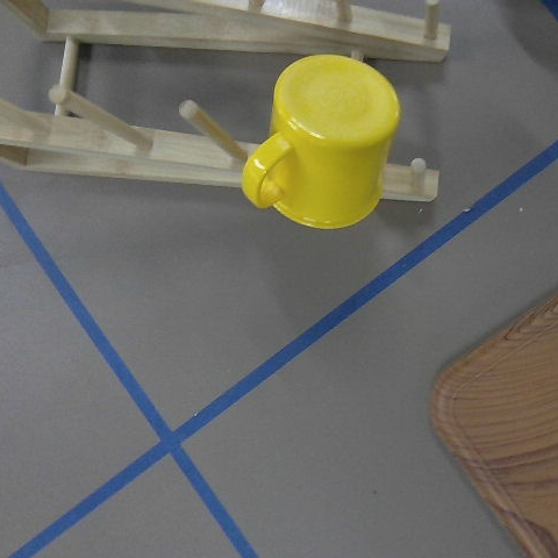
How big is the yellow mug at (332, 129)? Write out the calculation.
Physical size ≈ 9.3 cm
Endpoints: (297, 222), (358, 62)
Size in the image = √((358 − 297)² + (222 − 62)²) = 171 px
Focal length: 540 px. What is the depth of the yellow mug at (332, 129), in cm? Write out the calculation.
Depth = focal length × physical size ÷ size in the image = 540 × 9.3 ÷ 171 = 29.4 cm
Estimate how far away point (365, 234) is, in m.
0.38
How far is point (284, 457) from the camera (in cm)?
37.1
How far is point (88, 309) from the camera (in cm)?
39.1
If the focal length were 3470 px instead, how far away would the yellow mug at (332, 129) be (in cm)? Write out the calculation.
Depth = focal length × physical size ÷ size in the image = 3470 × 9.3 ÷ 171 = 188.7 cm
